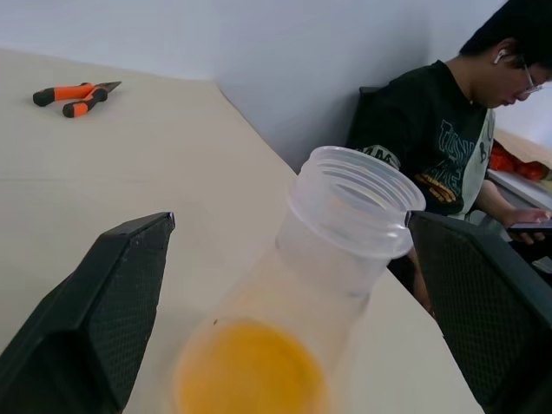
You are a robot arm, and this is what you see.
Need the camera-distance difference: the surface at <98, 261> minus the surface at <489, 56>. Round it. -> -29 in
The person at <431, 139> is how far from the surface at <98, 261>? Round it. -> 34 in
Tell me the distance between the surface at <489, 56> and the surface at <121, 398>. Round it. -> 39 in
